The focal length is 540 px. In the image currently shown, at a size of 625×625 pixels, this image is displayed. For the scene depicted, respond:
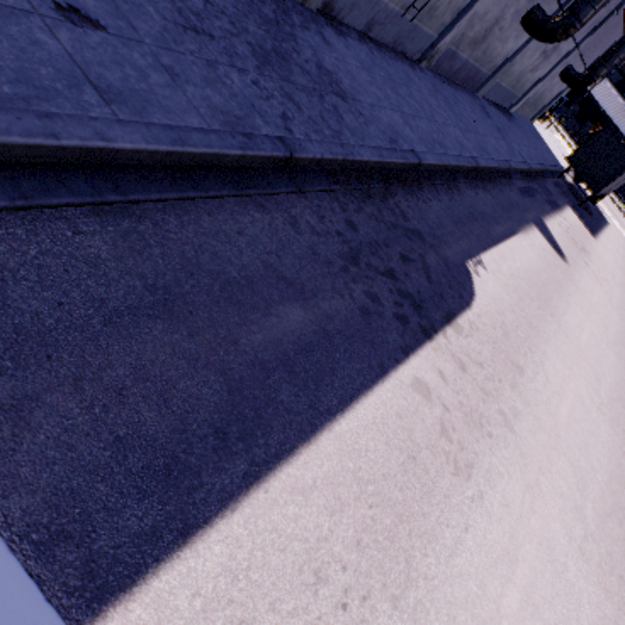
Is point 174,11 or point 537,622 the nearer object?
point 537,622

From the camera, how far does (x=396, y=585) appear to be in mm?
4420

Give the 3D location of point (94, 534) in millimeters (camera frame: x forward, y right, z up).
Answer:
(3306, -1214, -1276)

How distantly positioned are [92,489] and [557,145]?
5031cm

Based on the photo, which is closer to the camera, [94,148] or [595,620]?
[94,148]

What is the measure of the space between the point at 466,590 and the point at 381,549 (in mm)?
1104

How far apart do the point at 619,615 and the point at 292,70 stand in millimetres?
9602

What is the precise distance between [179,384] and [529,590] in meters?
4.32

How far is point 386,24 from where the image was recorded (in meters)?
15.8

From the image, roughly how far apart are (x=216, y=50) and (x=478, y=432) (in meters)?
6.27

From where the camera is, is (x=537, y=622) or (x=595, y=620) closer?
(x=537, y=622)

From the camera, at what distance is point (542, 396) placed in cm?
909

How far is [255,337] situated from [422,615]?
9.33 feet

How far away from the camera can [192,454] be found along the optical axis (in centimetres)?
402

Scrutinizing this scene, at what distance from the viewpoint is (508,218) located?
15706mm

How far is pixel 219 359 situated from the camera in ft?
15.6

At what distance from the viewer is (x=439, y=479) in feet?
18.6

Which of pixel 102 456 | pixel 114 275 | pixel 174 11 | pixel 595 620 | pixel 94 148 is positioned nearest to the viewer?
pixel 102 456

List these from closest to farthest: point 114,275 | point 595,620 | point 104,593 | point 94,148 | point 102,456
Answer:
point 104,593, point 102,456, point 114,275, point 94,148, point 595,620

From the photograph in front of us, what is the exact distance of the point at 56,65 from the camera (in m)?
5.34

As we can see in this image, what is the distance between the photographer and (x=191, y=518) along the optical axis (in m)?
3.71

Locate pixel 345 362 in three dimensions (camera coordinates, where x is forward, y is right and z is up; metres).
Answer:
(5.89, 0.39, -0.55)

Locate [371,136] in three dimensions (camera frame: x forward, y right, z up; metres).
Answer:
(10.31, 1.17, 3.28)
